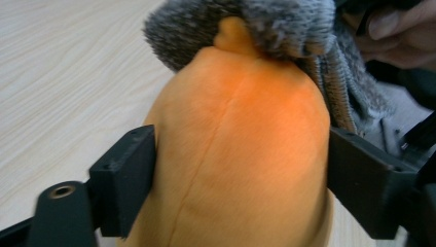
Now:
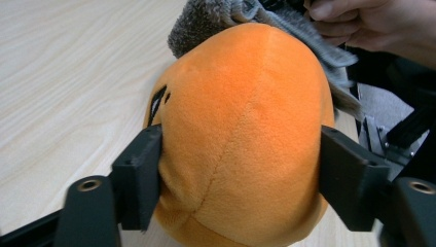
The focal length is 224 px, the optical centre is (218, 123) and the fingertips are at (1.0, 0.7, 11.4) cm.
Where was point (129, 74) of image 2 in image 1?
[139, 80]
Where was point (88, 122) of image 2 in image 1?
[100, 128]
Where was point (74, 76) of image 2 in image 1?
[88, 83]
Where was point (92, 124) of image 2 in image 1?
[103, 129]
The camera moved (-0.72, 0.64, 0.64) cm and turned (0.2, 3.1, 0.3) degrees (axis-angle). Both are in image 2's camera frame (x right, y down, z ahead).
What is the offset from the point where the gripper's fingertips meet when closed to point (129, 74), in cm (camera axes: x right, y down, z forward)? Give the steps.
Same point in image 1: (139, 80)
Lens distortion: small
Without the rotation = (139, 80) rotated by (-0.2, -3.1, -0.3) degrees = (125, 80)
Shift in y = 80 - 74 = 6 px, too small to triangulate
Estimated depth: about 24.7 cm
Right of the camera = (x - centre x) * depth / focal length = (129 - 218) * 24.7 / 224 = -9.8 cm
Down from the camera = (y - centre y) * depth / focal length = (74 - 123) * 24.7 / 224 = -5.4 cm
From the fingertips = (right, down, depth) - fingertips = (-9.8, -5.4, 24.7) - (1.0, 0.7, 11.4) = (-10.8, -6.1, 13.3) cm
Is that point where the fingertips would close? no
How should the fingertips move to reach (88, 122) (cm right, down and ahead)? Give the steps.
Same point in image 1: (100, 128)
Lens distortion: small
Without the rotation = (100, 128) rotated by (-0.2, -3.1, -0.3) degrees = (84, 130)
Shift in y = 130 - 122 = 8 px, too small to triangulate
Estimated depth: about 19.5 cm
Right of the camera = (x - centre x) * depth / focal length = (88 - 218) * 19.5 / 224 = -11.3 cm
Down from the camera = (y - centre y) * depth / focal length = (122 - 123) * 19.5 / 224 = -0.1 cm
From the fingertips = (right, down, depth) - fingertips = (-11.3, -0.1, 19.5) - (1.0, 0.7, 11.4) = (-12.3, -0.8, 8.1) cm
Is that point where the fingertips would close? no
